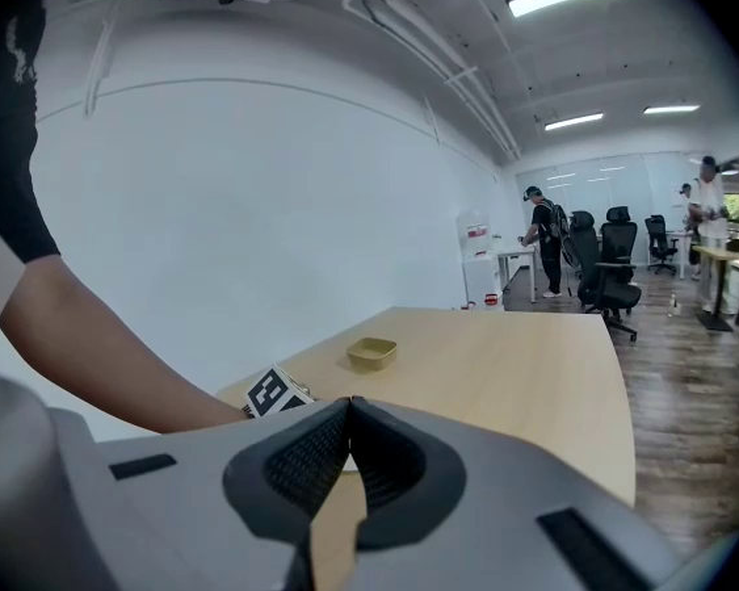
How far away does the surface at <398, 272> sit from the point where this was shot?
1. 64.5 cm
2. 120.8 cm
2
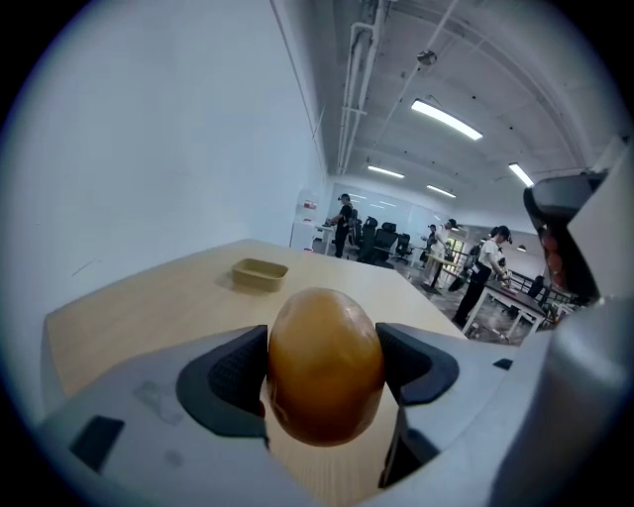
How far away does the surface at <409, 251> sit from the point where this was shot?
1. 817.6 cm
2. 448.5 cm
2
